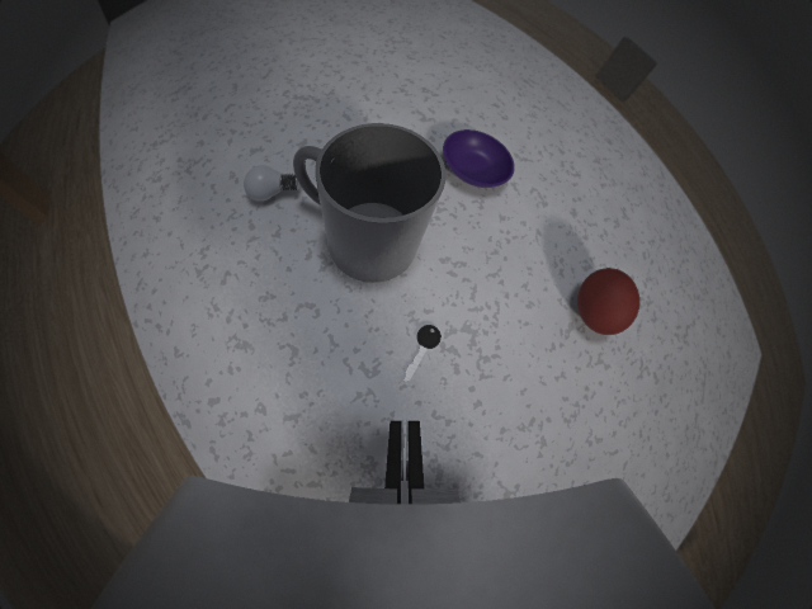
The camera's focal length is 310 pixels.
does the tool need to go right to center on the bulb at (x=268, y=183)
Reply YES or NO.
Answer: NO
Which is the shorter reach from the fingertips, point (x=270, y=444) or the mug at (x=377, y=188)? Tell me briefly.
Answer: The answer is point (x=270, y=444).
quick check: the key at (x=425, y=344) left or right of the tool tip
Tell me briefly.
Answer: From what I can see, right.
How far should I advance the hand so its fingertips are level with the bulb at (x=268, y=183)? Tell me briefly.
Answer: Still 139 mm.
Determine the lateral and vertical displacement of the end effector required to align it with the bowl at (x=478, y=159) in the end effector's frame. Tell me briefly.
Answer: The move is 83 mm right and 182 mm up.
How far is the ball at (x=608, y=301) from where the picture was taken? Tell me briefly.
Answer: Around 241 mm.
